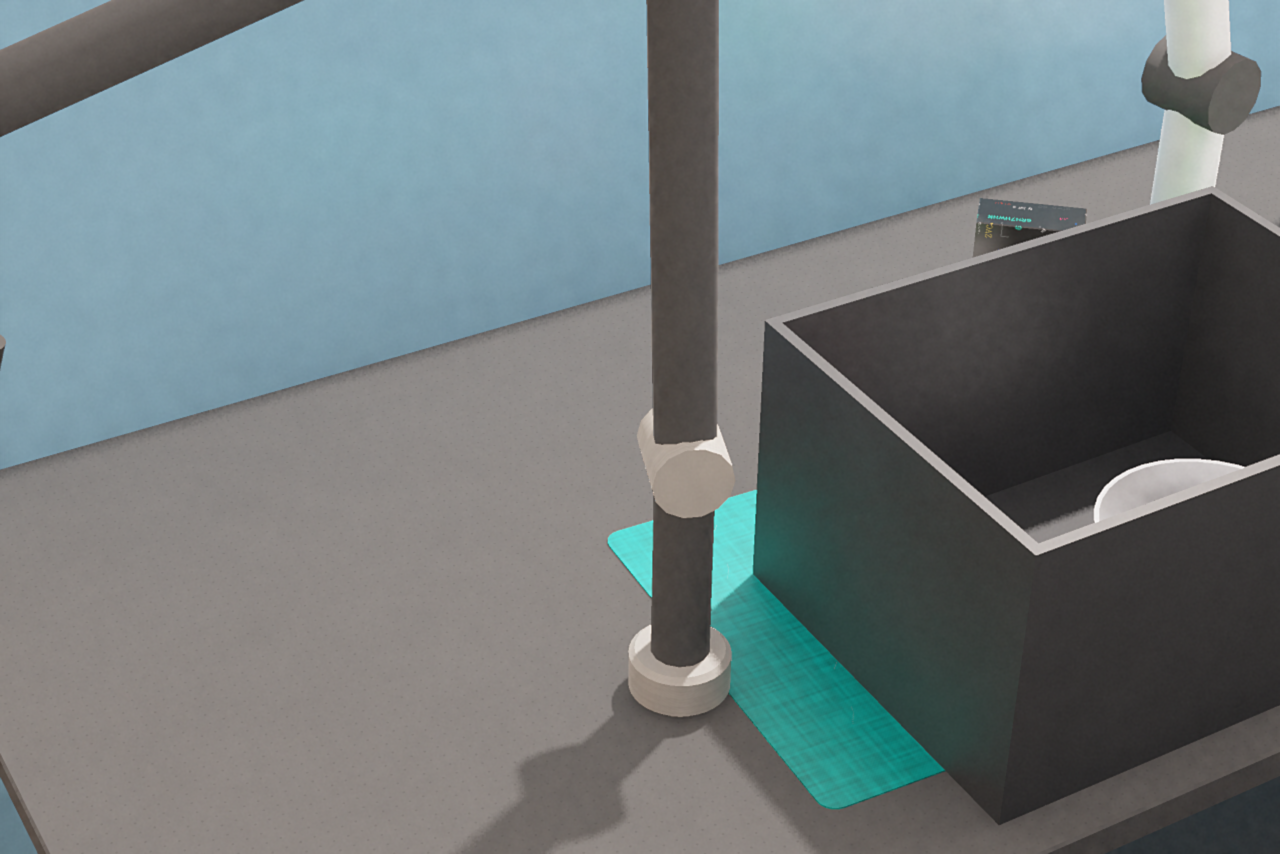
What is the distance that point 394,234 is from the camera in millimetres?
1880

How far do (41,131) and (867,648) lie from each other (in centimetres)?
70.1

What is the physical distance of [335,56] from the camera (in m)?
1.768

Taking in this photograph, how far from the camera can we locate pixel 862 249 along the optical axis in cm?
210.1

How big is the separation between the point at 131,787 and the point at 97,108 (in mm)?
506

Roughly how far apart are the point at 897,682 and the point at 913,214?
2.329 feet

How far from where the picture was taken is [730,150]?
6.609ft

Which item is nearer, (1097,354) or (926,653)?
(926,653)

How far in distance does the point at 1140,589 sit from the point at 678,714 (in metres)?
0.327

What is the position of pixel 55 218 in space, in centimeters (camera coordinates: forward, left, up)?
(171.8, 43.5, 15.5)

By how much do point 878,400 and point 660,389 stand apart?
27.4cm

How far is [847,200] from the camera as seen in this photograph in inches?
83.27

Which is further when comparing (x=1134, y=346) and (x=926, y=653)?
(x=1134, y=346)

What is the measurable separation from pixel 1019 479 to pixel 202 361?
654 mm

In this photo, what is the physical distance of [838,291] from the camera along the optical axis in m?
2.040

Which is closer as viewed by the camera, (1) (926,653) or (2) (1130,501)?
(1) (926,653)

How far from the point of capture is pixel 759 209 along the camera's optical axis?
206.6 centimetres

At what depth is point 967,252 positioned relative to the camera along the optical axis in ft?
6.886

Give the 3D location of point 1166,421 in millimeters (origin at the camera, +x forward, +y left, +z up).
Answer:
(1849, -422, 4)

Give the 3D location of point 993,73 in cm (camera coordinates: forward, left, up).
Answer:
(212.7, -32.6, 32.6)

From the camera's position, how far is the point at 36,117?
3.943 feet
